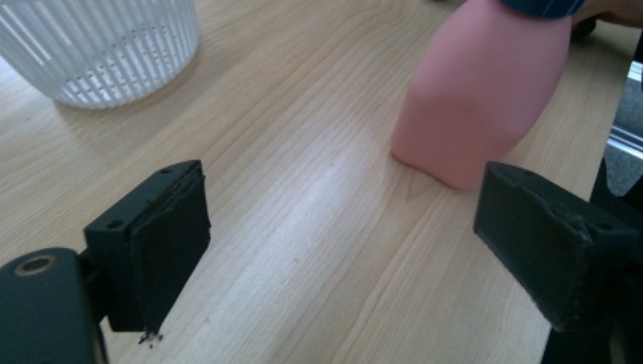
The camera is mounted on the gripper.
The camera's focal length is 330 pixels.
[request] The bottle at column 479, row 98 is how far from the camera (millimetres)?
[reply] ~157 millimetres
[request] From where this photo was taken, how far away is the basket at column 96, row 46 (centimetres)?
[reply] ~20.2 centimetres
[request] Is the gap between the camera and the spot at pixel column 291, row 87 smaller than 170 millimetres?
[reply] no
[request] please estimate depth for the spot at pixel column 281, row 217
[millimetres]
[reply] ~205 millimetres
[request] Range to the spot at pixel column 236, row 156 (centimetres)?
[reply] ~22.7 centimetres
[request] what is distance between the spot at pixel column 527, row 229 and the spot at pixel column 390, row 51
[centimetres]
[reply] ~24.9 centimetres
